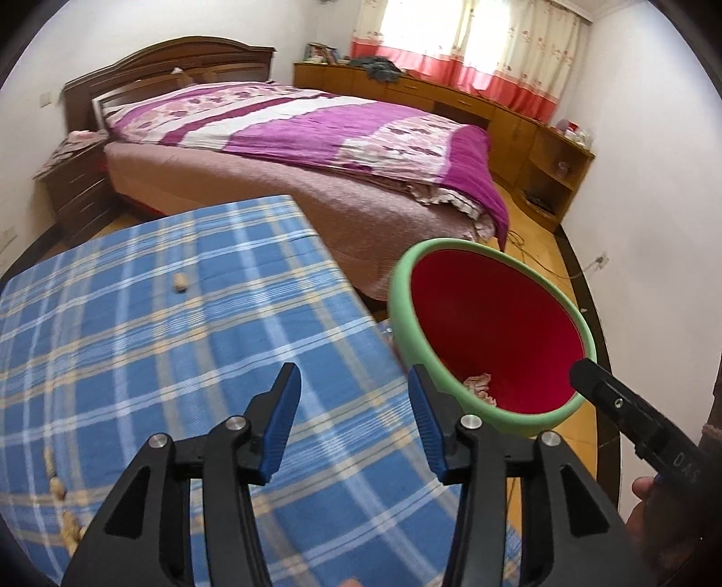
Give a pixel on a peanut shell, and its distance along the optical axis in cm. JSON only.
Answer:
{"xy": [181, 283], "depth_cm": 24.1}

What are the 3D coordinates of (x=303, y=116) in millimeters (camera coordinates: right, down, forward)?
(-254, -858, 1085)

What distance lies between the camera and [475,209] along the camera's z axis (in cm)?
59.6

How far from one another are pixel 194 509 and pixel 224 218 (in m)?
0.339

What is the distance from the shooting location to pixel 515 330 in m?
0.360

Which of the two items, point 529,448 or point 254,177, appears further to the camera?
point 254,177

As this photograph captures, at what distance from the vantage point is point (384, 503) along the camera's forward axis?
150 millimetres

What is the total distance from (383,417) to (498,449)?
0.143 m

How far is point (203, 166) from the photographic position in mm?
745

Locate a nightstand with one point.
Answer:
(77, 185)

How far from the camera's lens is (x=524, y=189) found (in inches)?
84.05

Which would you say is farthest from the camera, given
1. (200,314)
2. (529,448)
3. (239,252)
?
(239,252)

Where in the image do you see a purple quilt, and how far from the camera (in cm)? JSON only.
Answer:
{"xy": [316, 131], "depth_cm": 77.3}

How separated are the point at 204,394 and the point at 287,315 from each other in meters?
0.104

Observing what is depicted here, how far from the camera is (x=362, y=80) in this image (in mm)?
2311

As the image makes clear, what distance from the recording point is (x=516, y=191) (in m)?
2.153

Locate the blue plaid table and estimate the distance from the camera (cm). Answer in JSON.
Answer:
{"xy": [136, 343], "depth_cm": 19.1}

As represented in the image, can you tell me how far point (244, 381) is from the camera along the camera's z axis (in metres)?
0.195

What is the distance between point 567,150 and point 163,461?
2.748 meters

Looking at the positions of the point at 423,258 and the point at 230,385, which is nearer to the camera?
the point at 230,385

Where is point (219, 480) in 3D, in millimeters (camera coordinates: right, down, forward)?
(-34, 45, 52)
